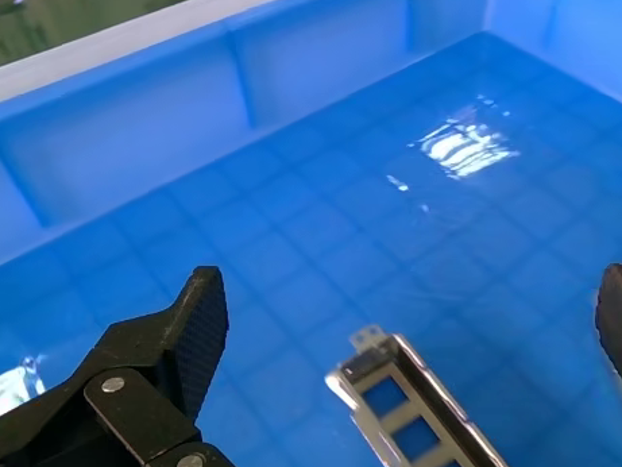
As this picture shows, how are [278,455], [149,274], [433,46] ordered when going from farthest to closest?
[433,46] > [149,274] > [278,455]

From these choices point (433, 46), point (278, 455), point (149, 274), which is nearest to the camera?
point (278, 455)

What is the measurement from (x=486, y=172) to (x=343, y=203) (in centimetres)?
8.2

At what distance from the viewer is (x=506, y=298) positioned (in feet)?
0.862

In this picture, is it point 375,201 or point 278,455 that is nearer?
point 278,455

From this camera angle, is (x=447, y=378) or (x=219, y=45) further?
(x=219, y=45)

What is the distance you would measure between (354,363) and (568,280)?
112 millimetres

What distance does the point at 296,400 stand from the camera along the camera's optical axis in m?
0.245

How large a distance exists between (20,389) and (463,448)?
0.622ft

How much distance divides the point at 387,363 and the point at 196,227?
13.2cm

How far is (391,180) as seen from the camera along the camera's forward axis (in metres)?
0.324

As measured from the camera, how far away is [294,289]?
283 mm

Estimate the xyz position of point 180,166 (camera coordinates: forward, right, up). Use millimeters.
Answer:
(343, -73, 38)

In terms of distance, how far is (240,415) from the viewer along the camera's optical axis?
243 mm

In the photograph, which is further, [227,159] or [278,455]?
[227,159]

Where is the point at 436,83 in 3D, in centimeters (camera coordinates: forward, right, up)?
(37.9, 8.2, 9.8)

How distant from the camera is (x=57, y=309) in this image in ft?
0.959

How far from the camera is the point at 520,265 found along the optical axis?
274 millimetres

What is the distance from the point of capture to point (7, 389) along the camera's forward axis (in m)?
0.266

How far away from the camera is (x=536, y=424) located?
8.71 inches

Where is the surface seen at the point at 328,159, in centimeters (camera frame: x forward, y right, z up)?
(34.1, 1.1, 4.2)

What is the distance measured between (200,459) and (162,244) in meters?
0.234
